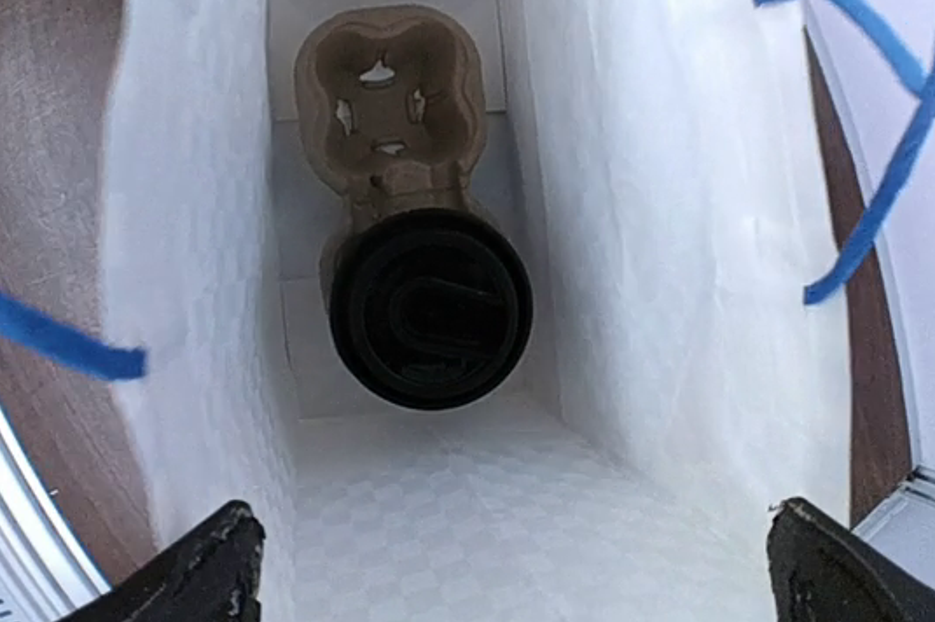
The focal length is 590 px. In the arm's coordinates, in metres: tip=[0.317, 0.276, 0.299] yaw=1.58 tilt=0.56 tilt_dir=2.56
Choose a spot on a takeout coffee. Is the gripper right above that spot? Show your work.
Takeout coffee: at (430, 308)
Going straight down, the gripper lands at: (395, 378)
Error right in the picture ~ 0.016 m
Error up in the picture ~ 0.030 m
Picture right, in the arm's axes = (cos(yaw), sin(yaw)) = (cos(1.58), sin(1.58)) = (-0.009, 1.000)
Picture up, in the arm's axes = (-sin(yaw), cos(yaw)) = (-1.000, -0.009)
Move = error right * picture right + error up * picture up = 0.016 * (-0.009, 1.000) + 0.030 * (-1.000, -0.009) = (-0.030, 0.016) m
Target = tip + move = (0.317, 0.276) + (-0.030, 0.016) = (0.287, 0.292) m
Length of the move = sqrt((-0.030)**2 + 0.016**2) = 0.034 m
Lined up (within 0.02 m)? 0.034 >= 0.02, so no
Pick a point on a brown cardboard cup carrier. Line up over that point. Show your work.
Brown cardboard cup carrier: at (378, 77)
Going straight down, the gripper lands at: (395, 378)
Error right in the picture ~ 0.004 m
Error up in the picture ~ 0.161 m
Picture right, in the arm's axes = (cos(yaw), sin(yaw)) = (cos(1.58), sin(1.58)) = (-0.009, 1.000)
Picture up, in the arm's axes = (-sin(yaw), cos(yaw)) = (-1.000, -0.009)
Move = error right * picture right + error up * picture up = 0.004 * (-0.009, 1.000) + 0.161 * (-1.000, -0.009) = (-0.161, 0.003) m
Target = tip + move = (0.317, 0.276) + (-0.161, 0.003) = (0.156, 0.279) m
Length of the move = sqrt((-0.161)**2 + 0.003**2) = 0.161 m
Lined up before the move (within 0.02 m)? 0.161 >= 0.02, so no
